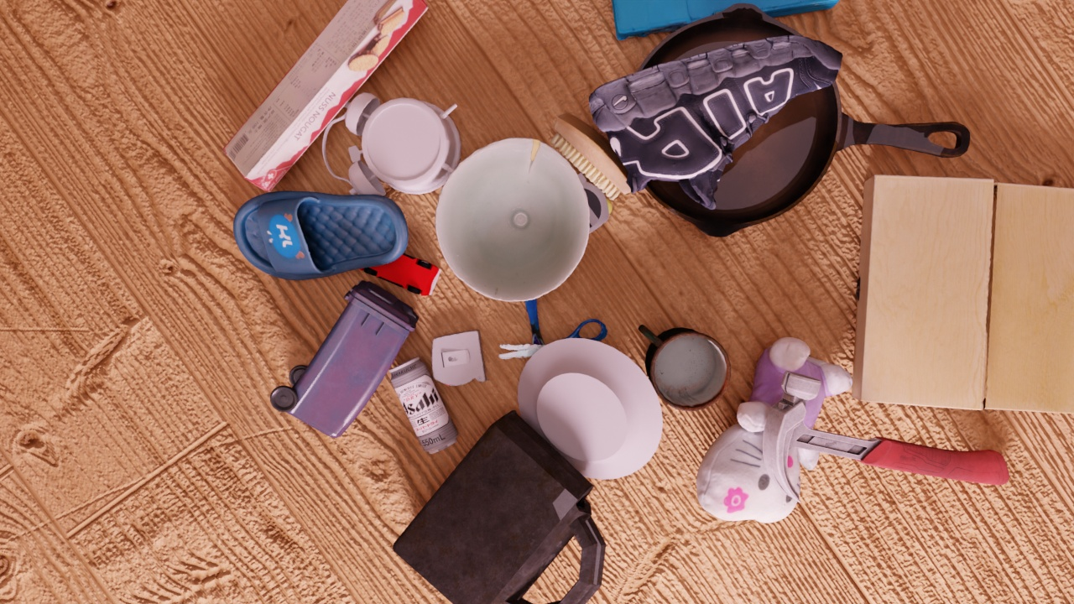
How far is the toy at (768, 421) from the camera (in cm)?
84.5
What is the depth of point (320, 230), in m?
0.829
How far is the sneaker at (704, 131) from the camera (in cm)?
78.2
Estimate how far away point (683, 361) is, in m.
0.811
